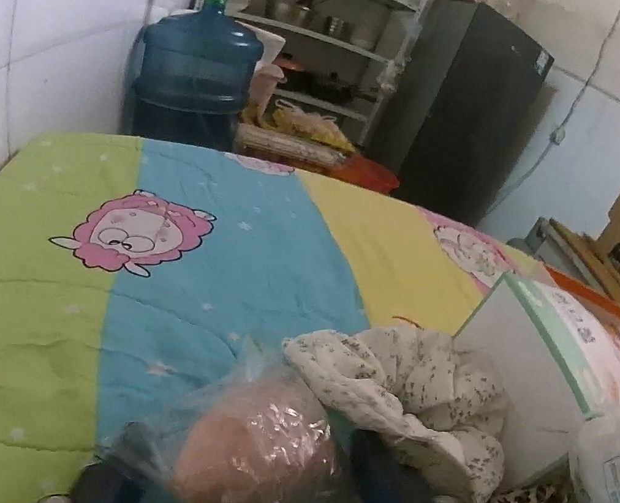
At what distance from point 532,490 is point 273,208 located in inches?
8.82

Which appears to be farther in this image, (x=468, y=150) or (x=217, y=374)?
(x=468, y=150)

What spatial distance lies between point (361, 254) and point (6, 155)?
29.8cm

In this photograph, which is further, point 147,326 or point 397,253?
point 397,253

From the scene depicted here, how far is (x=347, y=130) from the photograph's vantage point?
205.1cm

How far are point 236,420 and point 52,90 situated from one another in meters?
0.398

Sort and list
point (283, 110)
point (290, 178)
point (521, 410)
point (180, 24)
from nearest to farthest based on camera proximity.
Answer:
point (521, 410) → point (290, 178) → point (180, 24) → point (283, 110)

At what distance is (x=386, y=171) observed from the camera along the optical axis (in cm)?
127.2

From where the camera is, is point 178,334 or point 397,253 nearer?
point 178,334

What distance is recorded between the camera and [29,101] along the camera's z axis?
0.852 feet

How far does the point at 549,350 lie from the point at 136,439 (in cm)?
15.8

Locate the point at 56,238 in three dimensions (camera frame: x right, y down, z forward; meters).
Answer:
(-0.130, -0.013, 0.165)

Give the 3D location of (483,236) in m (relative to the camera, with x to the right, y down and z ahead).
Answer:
(0.197, -0.025, 0.401)

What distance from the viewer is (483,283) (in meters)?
0.300

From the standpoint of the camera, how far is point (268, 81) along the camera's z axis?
1.221 meters

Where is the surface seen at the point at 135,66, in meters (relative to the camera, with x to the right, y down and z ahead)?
(-0.348, -0.421, 0.687)

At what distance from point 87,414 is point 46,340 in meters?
0.038

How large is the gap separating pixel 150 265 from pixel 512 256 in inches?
15.27

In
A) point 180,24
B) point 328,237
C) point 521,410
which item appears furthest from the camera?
point 180,24

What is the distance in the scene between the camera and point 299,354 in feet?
0.402

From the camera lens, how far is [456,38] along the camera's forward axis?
1.583 meters

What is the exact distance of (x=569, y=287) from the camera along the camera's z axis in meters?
0.346

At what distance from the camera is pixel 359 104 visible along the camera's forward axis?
190.9cm
